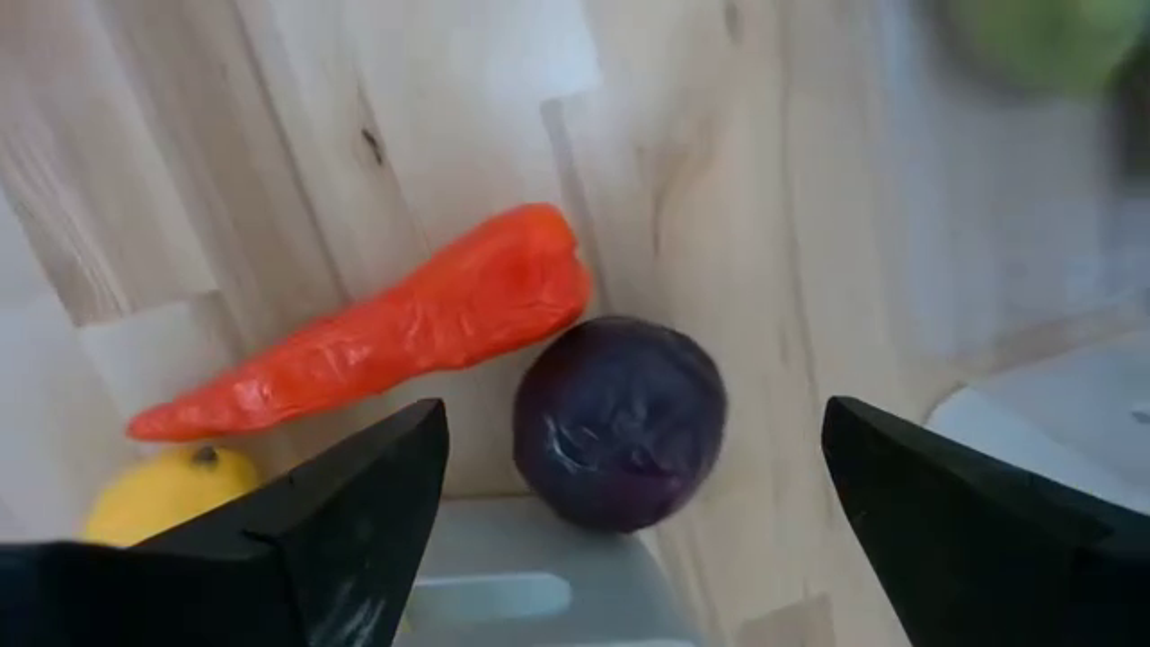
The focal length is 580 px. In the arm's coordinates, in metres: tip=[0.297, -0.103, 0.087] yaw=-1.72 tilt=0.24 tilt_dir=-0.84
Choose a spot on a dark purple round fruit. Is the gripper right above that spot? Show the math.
Dark purple round fruit: at (619, 423)
Where the gripper would land: (593, 366)
Offset right in the picture ≈ 0.006 m
Offset up in the picture ≈ -0.013 m
Picture right, in the arm's axes = (cos(yaw), sin(yaw)) = (cos(-1.72), sin(-1.72)) = (-0.149, -0.989)
Picture up, in the arm's axes = (-sin(yaw), cos(yaw)) = (0.989, -0.149)
Move = offset right × picture right + offset up × picture up = 0.006 × (-0.149, -0.989) + (-0.013) × (0.989, -0.149) = (-0.014, -0.004) m
Target = tip + move = (0.297, -0.103) + (-0.014, -0.004) = (0.283, -0.107) m
Length of the move = √((-0.014)² + (-0.004)²) = 0.015 m
Lined up (within 0.02 m)? 0.015 < 0.02, so yes
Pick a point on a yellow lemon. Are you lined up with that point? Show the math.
Yellow lemon: at (171, 495)
Where the gripper would land: (593, 366)
Offset right in the picture ≈ -0.114 m
Offset up in the picture ≈ -0.036 m
Picture right, in the arm's axes = (cos(yaw), sin(yaw)) = (cos(-1.72), sin(-1.72)) = (-0.149, -0.989)
Picture up, in the arm's axes = (-sin(yaw), cos(yaw)) = (0.989, -0.149)
Move = offset right × picture right + offset up × picture up = -0.114 × (-0.149, -0.989) + (-0.036) × (0.989, -0.149) = (-0.019, 0.118) m
Target = tip + move = (0.297, -0.103) + (-0.019, 0.118) = (0.278, 0.015) m
Length of the move = √((-0.019)² + 0.118²) = 0.120 m
Lined up (within 0.02 m)? 0.120 ≥ 0.02, so no
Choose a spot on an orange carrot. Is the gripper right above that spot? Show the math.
Orange carrot: at (376, 324)
Where the gripper would land: (593, 366)
Offset right in the picture ≈ -0.057 m
Offset up in the picture ≈ 0.010 m
Picture right, in the arm's axes = (cos(yaw), sin(yaw)) = (cos(-1.72), sin(-1.72)) = (-0.149, -0.989)
Picture up, in the arm's axes = (-sin(yaw), cos(yaw)) = (0.989, -0.149)
Move = offset right × picture right + offset up × picture up = -0.057 × (-0.149, -0.989) + 0.010 × (0.989, -0.149) = (0.018, 0.055) m
Target = tip + move = (0.297, -0.103) + (0.018, 0.055) = (0.315, -0.048) m
Length of the move = √(0.018² + 0.055²) = 0.058 m
Lined up (within 0.02 m)? 0.058 ≥ 0.02, so no
